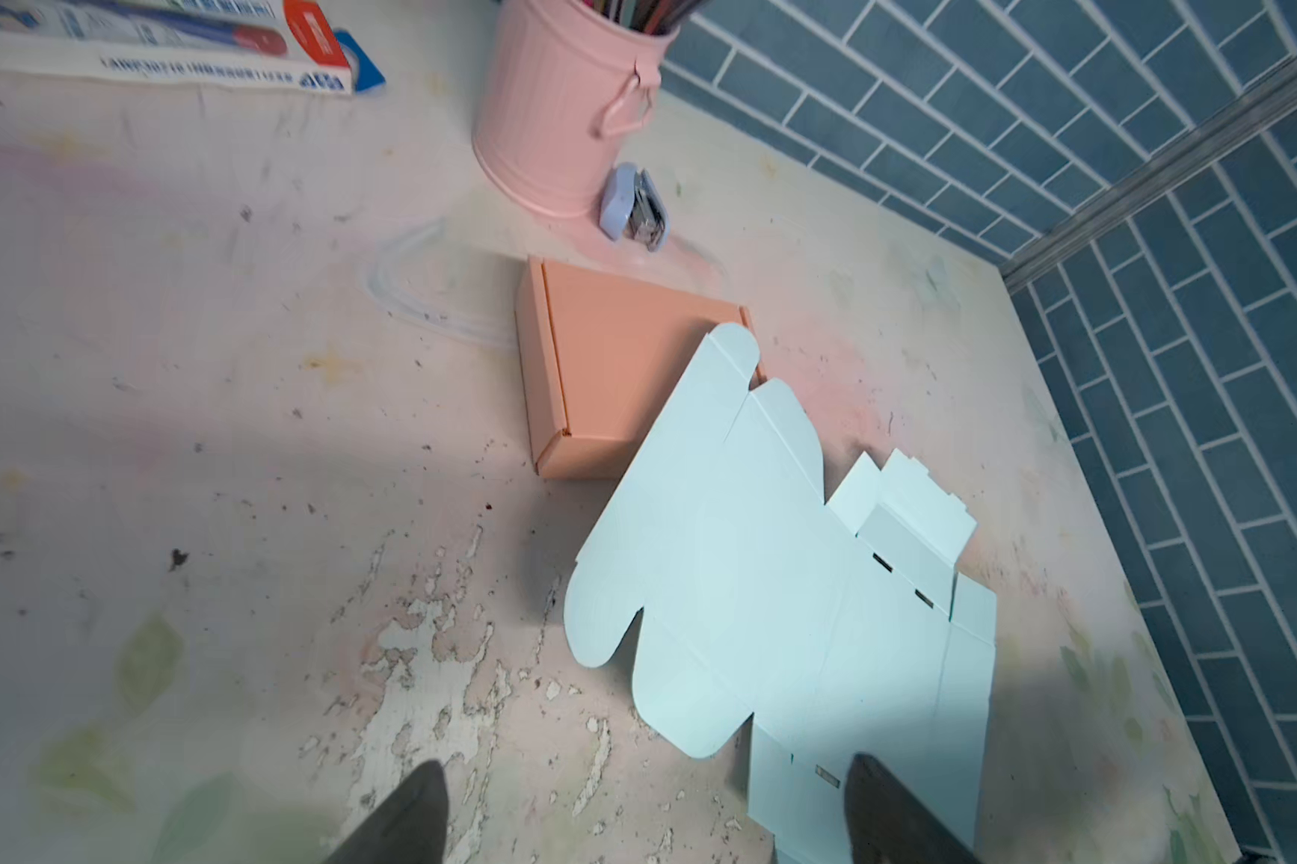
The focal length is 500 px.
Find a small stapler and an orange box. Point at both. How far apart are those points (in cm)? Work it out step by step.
Small stapler: at (635, 216), depth ≈ 37.2 cm
Orange box: at (610, 334), depth ≈ 28.3 cm
Gap in the image plane ≈ 10.8 cm
Depth gap = 37.2 − 28.3 = 8.9 cm
Distance = √(gap in the image plane² + depth gap²) = √(10.8² + 8.9²) = 14.0 cm
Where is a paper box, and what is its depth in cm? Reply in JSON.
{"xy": [819, 627], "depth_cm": 32.7}
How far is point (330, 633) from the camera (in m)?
0.210
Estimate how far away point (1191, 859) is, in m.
0.470
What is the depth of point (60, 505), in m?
0.185
